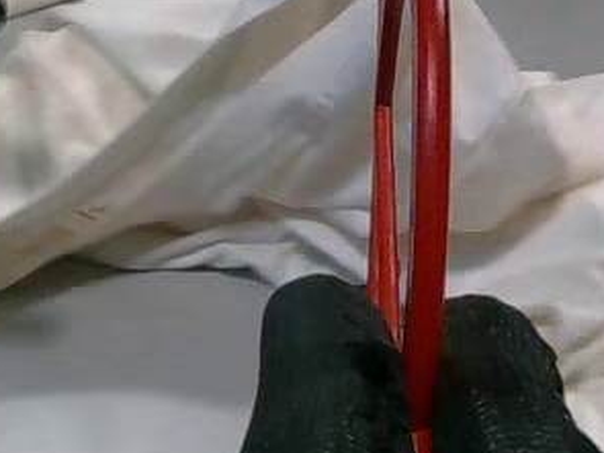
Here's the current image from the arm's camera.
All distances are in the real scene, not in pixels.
Query: how far away is the spot at 117,306 from the spot at 342,318
Result: 26.3cm
Query: What's the distance from my viewpoint to the spot at 498,183?
Result: 27.3cm
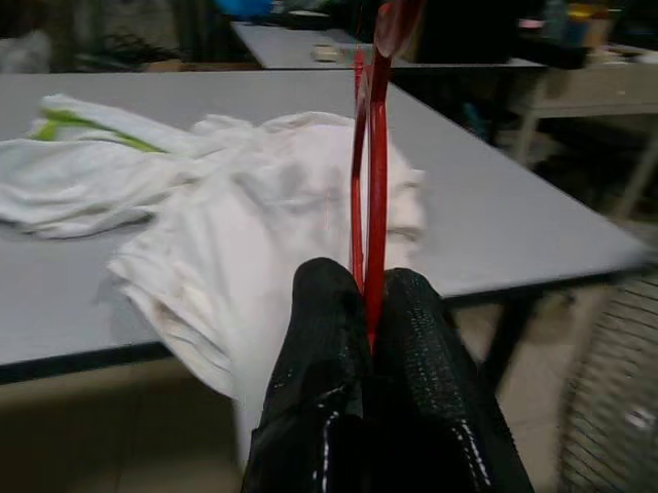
Query: how far away is the spot at 228,230 from the spot at 100,467
Result: 78.8cm
Query: What's the distance from my viewpoint to the spot at 227,201?
Result: 30.6cm
